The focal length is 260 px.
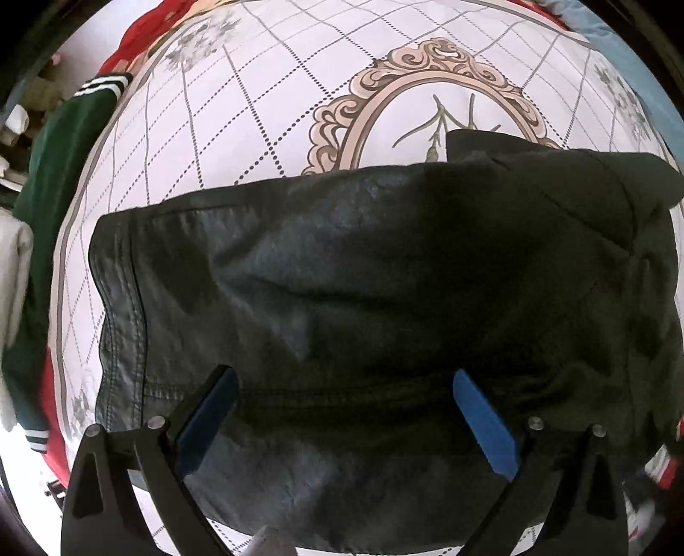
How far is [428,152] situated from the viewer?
0.16 m

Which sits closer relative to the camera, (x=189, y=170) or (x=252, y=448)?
(x=252, y=448)

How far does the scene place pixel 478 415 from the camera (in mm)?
77

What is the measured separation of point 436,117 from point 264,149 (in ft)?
0.44

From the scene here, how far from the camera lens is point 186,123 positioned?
0.601 ft

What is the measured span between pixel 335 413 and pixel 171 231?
13.8 centimetres

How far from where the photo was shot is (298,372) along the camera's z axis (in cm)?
11.3

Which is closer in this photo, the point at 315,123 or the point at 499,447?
the point at 499,447

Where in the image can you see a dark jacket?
(364,299)

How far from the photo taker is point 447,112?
0.527 feet

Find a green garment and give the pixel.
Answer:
[56, 180]

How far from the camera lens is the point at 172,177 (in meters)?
0.18

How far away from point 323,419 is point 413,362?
4.6cm

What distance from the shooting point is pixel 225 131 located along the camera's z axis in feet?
0.57

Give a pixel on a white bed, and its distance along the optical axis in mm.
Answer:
(256, 107), 172 mm

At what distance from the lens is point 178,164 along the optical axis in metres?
0.18

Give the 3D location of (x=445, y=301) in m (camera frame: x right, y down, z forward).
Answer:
(0.042, 0.004, 0.103)

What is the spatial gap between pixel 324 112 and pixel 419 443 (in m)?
0.22

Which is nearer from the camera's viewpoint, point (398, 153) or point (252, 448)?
point (252, 448)

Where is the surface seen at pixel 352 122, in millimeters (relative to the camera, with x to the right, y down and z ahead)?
(8, -126, 167)
